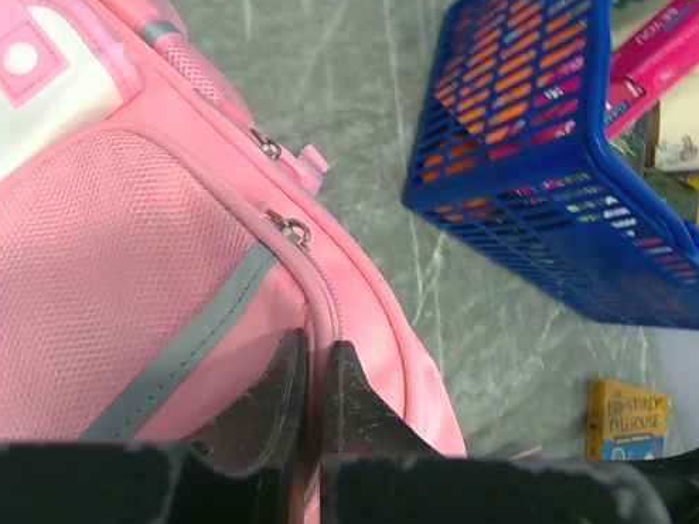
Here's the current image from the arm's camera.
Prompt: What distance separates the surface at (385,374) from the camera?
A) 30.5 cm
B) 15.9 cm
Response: B

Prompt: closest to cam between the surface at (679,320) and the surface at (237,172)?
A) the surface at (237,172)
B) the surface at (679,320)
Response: A

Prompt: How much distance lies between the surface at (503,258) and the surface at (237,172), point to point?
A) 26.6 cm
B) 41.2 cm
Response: B

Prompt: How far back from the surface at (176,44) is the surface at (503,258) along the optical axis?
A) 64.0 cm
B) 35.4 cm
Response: B

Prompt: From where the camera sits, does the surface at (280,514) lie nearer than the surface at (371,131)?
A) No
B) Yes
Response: B

